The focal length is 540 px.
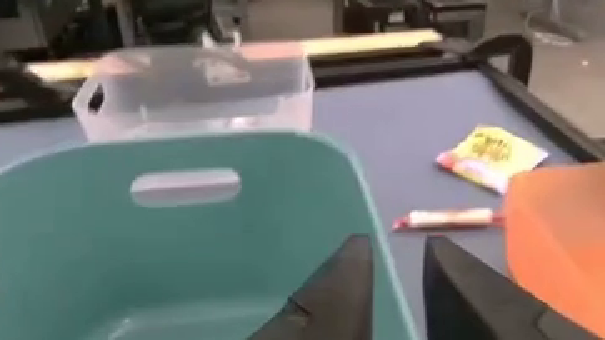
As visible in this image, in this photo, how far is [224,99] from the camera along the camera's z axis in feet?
1.966

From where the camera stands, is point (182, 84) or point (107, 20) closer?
point (182, 84)

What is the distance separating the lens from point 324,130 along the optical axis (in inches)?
22.06

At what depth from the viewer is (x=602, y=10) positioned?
3558 mm

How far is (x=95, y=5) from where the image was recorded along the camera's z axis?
264.4 centimetres

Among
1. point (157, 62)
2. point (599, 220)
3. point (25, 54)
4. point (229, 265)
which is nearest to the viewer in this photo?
point (229, 265)

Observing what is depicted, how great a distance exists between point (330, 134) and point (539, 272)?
0.279m

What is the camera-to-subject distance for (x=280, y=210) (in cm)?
31.9

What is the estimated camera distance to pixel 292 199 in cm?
31.3

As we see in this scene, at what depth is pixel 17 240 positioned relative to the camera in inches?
11.15

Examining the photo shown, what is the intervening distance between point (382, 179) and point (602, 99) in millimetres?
2443

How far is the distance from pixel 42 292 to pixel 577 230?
34.2cm

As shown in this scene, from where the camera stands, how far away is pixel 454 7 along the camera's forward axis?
2128mm

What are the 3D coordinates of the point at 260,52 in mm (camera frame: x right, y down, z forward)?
(-42, -123, 573)

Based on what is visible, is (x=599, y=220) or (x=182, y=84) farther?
(x=182, y=84)

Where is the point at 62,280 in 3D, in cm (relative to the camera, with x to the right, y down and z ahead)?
(-12.9, 6.0, 30.5)

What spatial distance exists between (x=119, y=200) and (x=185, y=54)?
0.301 m

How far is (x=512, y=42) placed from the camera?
0.663 metres

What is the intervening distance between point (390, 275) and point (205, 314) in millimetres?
177

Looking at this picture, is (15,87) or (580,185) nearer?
(580,185)

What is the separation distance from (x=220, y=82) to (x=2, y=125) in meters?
0.231

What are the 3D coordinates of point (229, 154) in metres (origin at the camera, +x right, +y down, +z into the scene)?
(-0.040, -0.009, 0.307)

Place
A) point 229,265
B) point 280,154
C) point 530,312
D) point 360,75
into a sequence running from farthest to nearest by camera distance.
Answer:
point 360,75 > point 229,265 > point 280,154 > point 530,312
